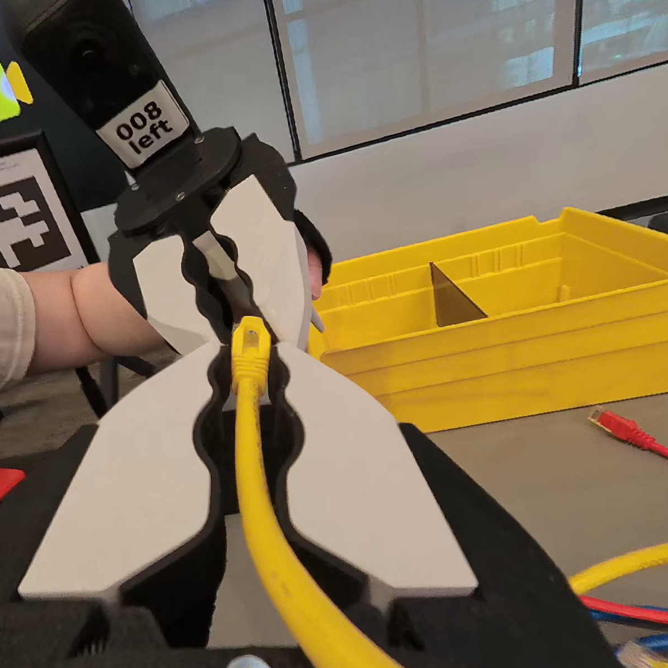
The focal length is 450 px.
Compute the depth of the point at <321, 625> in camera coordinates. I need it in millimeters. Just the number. 53
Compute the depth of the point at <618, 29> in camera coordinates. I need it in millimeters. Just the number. 2828
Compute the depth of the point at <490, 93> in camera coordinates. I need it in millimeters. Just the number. 2850
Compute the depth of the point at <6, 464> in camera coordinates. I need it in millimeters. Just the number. 1699
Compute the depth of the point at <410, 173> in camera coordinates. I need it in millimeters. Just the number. 2878
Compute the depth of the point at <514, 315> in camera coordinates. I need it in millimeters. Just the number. 333
